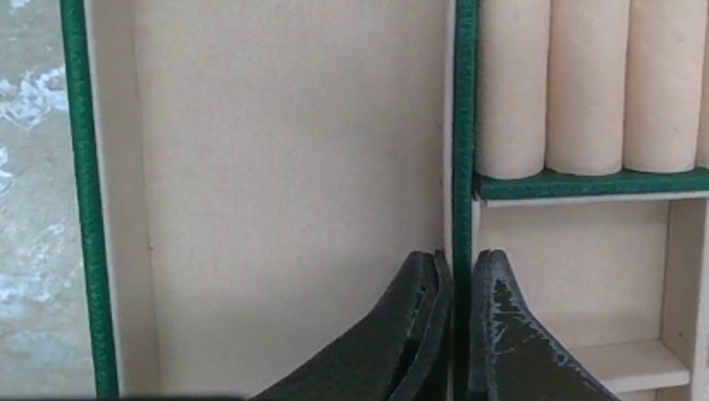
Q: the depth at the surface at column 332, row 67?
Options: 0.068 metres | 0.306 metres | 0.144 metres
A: 0.144 metres
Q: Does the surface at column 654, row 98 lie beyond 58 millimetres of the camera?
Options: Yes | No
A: Yes
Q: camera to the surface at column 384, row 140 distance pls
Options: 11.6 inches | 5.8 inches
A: 5.8 inches
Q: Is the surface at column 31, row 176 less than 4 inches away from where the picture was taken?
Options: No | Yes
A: No
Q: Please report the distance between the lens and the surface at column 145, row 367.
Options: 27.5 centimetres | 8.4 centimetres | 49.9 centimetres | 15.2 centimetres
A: 15.2 centimetres
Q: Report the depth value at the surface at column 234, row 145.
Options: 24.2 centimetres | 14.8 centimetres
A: 14.8 centimetres
